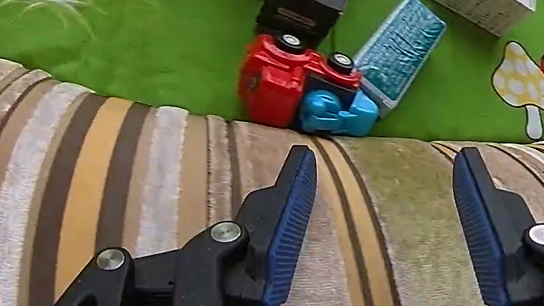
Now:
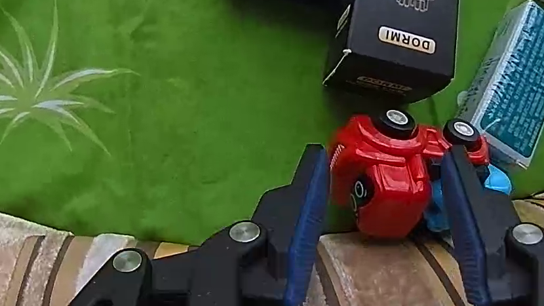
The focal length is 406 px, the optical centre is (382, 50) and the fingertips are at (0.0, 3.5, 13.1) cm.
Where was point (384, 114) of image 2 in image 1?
[282, 35]
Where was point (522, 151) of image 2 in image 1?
[388, 94]
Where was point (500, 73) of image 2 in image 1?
[378, 35]
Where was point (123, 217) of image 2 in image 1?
[94, 82]
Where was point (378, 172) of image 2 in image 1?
[266, 70]
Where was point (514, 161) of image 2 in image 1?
[382, 100]
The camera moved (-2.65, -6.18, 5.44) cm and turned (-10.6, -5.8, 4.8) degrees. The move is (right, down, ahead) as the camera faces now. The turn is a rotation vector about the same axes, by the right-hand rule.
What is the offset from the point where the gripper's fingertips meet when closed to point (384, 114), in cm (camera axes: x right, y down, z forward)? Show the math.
Match in image 1: (282, 35)
Lens distortion: small
With the camera's turn undone = (282, 35) rotated by (10.6, 5.8, -4.8) degrees = (319, -34)
Disparity in y = -34 - 114 = -148 px
Pixels from centre = -34 - 50 = -84 px
Depth = (focal length * move down - pixels from centre * move ahead) / disparity = (406 * (-6.18) - (-84) * 5.44) / (-148) = (-2509.08 - (-456.96)) / (-148) = -2052.12 / (-148) = 13.9 cm
Right of the camera = (x - centre x) * depth / focal length = (384 - 382) * 13.9 / 406 = 0.1 cm
Down from the camera = (y - centre y) * depth / focal length = (114 - 50) * 13.9 / 406 = 2.2 cm
From the fingertips = (right, down, depth) - fingertips = (0.1, 2.2, 13.9) - (0.0, 3.5, 13.1) = (0.1, -1.3, 0.8) cm
Between the fingers? maybe
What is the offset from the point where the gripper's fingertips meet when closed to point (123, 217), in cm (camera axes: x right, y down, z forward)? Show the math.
Match in image 1: (94, 82)
Lens distortion: too large to triangulate
Depth by eye ≈ 11.1 cm
Right of the camera ≈ -9.0 cm
Down from the camera ≈ 5.8 cm
From the fingertips = (right, down, depth) - fingertips = (-9.0, 5.8, 11.1) - (0.0, 3.5, 13.1) = (-9.0, 2.3, -2.0) cm
Between the fingers? no
